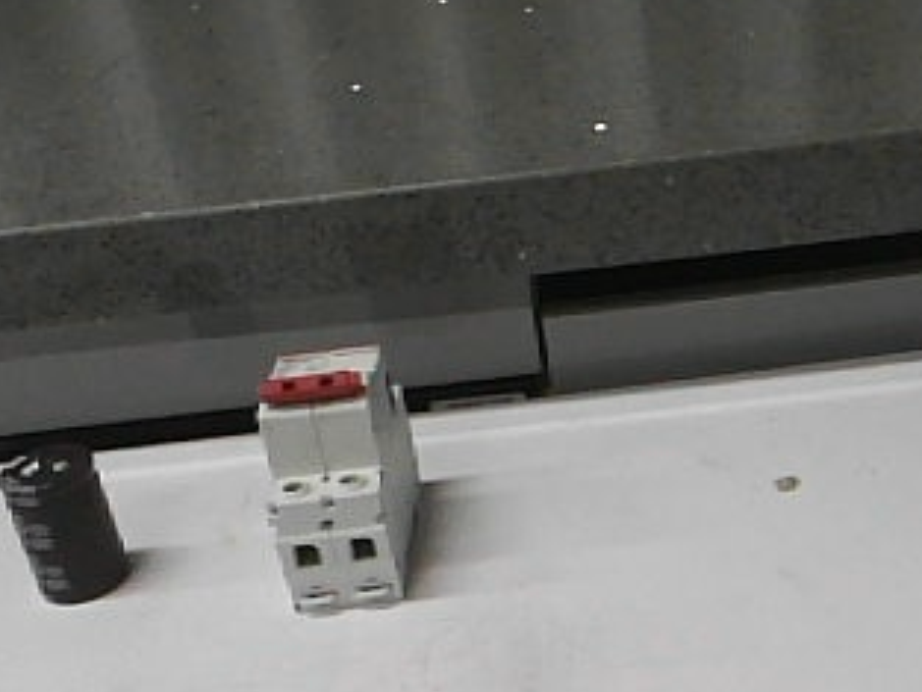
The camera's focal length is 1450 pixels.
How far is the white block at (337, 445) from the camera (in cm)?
46.8
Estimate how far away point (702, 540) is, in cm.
47.8
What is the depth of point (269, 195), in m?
0.535
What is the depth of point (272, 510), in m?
0.447
